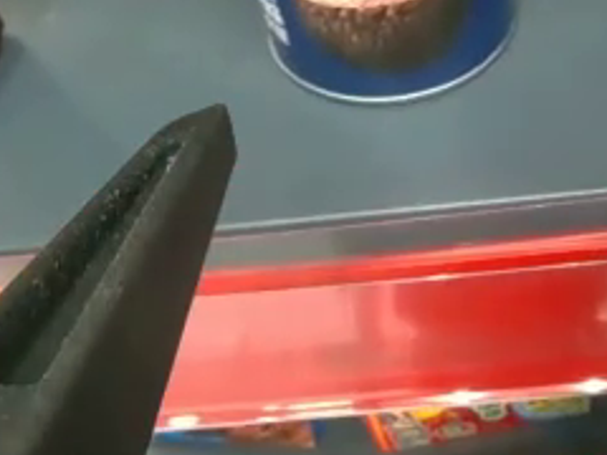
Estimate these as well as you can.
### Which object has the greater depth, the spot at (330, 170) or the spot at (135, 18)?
spot at (135, 18)

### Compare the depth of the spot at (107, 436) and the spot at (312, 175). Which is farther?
spot at (312, 175)

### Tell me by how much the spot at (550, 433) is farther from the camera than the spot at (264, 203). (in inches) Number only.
14

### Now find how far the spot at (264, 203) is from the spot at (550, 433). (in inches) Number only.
17

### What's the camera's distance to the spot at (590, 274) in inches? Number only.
7

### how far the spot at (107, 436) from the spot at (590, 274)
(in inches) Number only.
5

